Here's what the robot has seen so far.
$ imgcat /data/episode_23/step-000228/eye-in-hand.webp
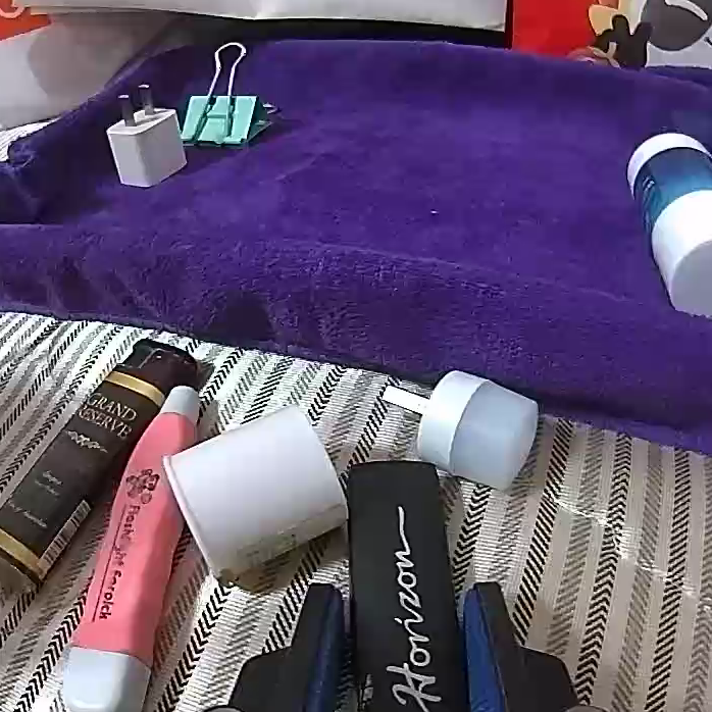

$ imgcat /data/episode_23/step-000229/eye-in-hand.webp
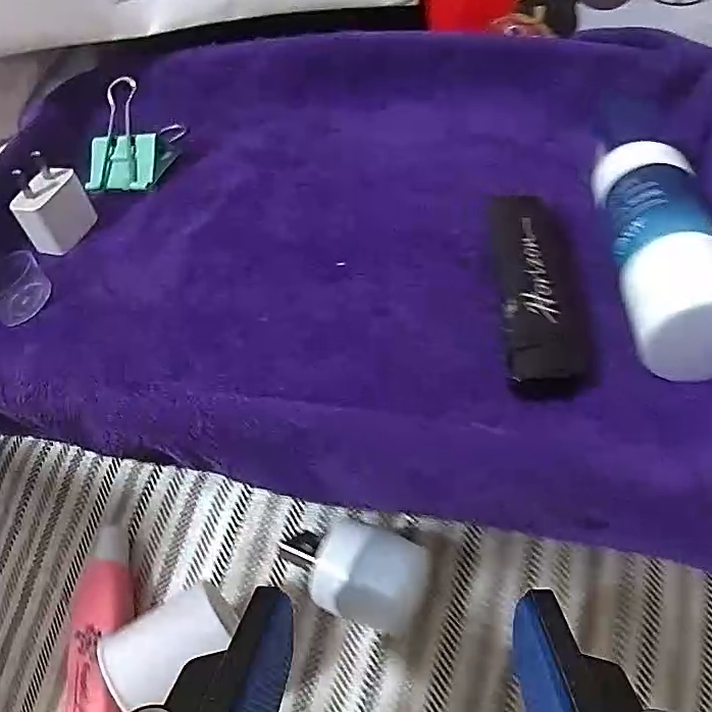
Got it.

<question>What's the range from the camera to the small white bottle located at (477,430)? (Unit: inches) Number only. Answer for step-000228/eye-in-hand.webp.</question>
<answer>5.2</answer>
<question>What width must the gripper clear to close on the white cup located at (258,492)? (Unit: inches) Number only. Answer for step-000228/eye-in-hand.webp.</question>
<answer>1.2</answer>
